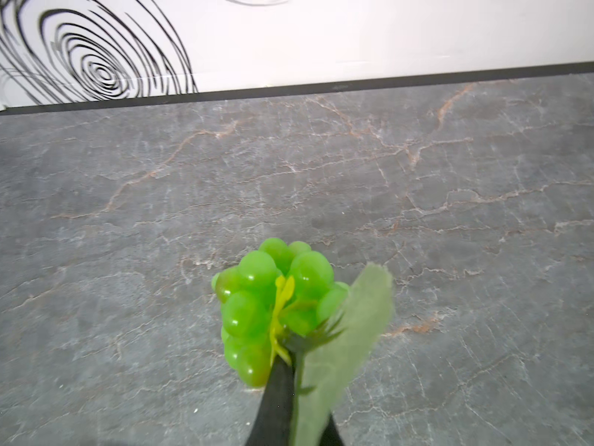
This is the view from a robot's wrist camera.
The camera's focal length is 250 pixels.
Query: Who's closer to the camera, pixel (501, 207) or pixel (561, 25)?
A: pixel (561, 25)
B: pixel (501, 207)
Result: B
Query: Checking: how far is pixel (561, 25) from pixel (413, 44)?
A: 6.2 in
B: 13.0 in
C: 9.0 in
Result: A
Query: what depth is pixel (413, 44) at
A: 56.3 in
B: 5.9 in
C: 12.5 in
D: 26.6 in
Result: C
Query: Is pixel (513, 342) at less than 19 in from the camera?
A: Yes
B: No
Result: A
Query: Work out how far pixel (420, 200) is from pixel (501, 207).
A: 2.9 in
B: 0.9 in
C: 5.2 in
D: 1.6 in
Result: A
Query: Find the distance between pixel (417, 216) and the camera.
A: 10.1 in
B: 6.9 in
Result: A
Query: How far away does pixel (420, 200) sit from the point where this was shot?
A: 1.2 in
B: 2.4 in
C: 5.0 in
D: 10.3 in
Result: D
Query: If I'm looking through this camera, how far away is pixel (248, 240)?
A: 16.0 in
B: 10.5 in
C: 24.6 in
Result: B
